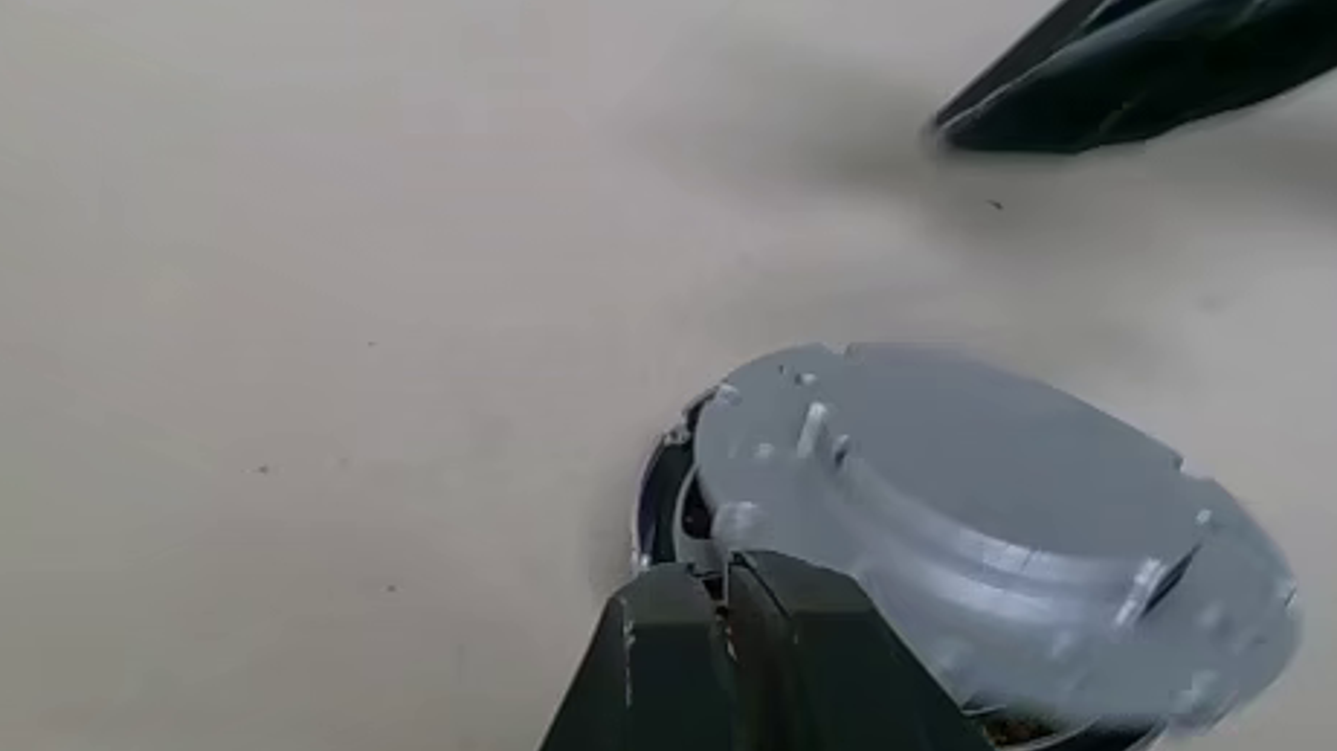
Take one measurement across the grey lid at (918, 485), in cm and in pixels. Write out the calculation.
Physical span ≈ 7.3 cm
Edges: (742, 368), (1244, 703)
Span in the image = √((1244 − 742)² + (703 − 368)²) = 604 px
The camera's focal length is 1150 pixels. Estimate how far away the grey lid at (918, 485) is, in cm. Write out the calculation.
Distance from the camera = focal length × physical span / span in the image = 1150 × 7.3 / 604 = 13.9 cm
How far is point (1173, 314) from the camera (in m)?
0.24
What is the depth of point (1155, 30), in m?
0.14
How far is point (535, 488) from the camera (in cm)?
19.5
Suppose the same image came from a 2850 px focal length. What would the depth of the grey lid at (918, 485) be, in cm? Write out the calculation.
Distance from the camera = focal length × physical span / span in the image = 2850 × 7.3 / 604 = 34.4 cm
